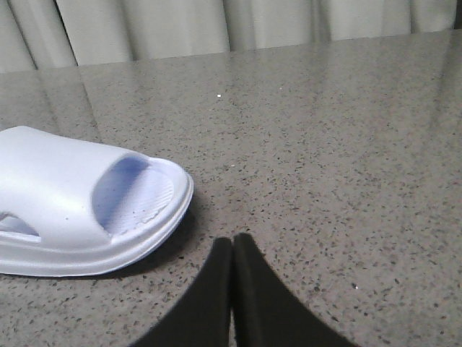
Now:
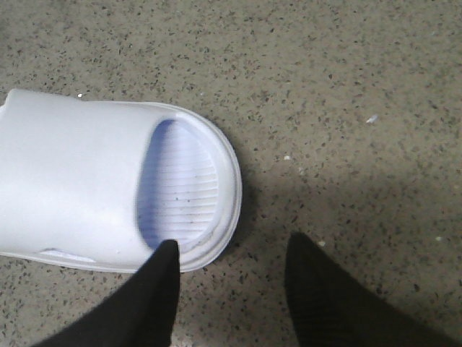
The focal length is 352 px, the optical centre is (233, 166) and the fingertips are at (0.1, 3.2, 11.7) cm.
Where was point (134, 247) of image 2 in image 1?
[84, 215]
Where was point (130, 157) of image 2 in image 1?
[96, 168]
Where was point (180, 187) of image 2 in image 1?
[140, 205]
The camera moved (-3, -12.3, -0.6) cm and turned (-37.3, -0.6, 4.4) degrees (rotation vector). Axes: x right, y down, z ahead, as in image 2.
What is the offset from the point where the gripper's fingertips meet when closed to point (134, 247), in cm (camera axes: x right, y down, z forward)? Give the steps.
Same point in image 1: (84, 215)
Lens distortion: small
Without the rotation = (84, 215) rotated by (37.3, 0.6, -4.4) degrees = (65, -18)
Parallax in y = -18 − 247 = -265 px
Pixels from centre = -18 − 166 = -184 px
Depth = (focal length × move down − pixels from centre × move ahead) ÷ parallax = (352 × (-12.3) − (-184) × (-0.6)) ÷ (-265) = (-4329.6 − 110.4) ÷ (-265) = -4440 ÷ (-265) = 16.8 cm
Right of the camera = (x − centre x) × depth ÷ focal length = (134 − 233) × 16.8 ÷ 352 = -4.7 cm
Down from the camera = (y − centre y) × depth ÷ focal length = (247 − 166) × 16.8 ÷ 352 = 3.9 cm
From the fingertips = (right, down, depth) − fingertips = (-4.7, 3.9, 16.8) − (0.1, 3.2, 11.7) = (-4.8, 0.7, 5.1) cm
Would the fingertips close on that exact spot? no
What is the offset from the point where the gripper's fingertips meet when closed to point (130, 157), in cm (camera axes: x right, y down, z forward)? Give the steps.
Same point in image 1: (96, 168)
Lens distortion: small
Without the rotation = (96, 168) rotated by (37.3, 0.6, -4.4) degrees = (59, -83)
Parallax in y = -83 − 157 = -240 px
Pixels from centre = -83 − 166 = -249 px
Depth = (focal length × move down − pixels from centre × move ahead) ÷ parallax = (352 × (-12.3) − (-249) × (-0.6)) ÷ (-240) = (-4329.6 − 149.4) ÷ (-240) = -4479 ÷ (-240) = 18.7 cm
Right of the camera = (x − centre x) × depth ÷ focal length = (130 − 233) × 18.7 ÷ 352 = -5.5 cm
Down from the camera = (y − centre y) × depth ÷ focal length = (157 − 166) × 18.7 ÷ 352 = -0.5 cm
From the fingertips = (right, down, depth) − fingertips = (-5.5, -0.5, 18.7) − (0.1, 3.2, 11.7) = (-5.6, -3.7, 7.0) cm
Would the fingertips close on that exact spot? no
